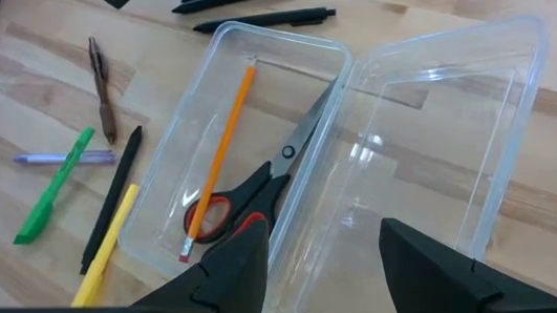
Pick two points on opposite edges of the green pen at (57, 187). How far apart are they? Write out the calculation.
Physical size ≈ 12.9 cm
Edges: (22, 243), (94, 130)
Apparent size = √((94 − 22)² + (243 − 130)²) = 134 px
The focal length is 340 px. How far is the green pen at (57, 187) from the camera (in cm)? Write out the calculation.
Distance = focal length × physical size ÷ apparent size = 340 × 12.9 ÷ 134 = 32.7 cm
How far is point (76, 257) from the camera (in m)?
0.317
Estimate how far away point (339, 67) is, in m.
0.293
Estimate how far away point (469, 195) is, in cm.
24.0
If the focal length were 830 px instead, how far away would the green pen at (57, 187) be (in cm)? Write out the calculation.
Distance = focal length × physical size ÷ apparent size = 830 × 12.9 ÷ 134 = 79.9 cm
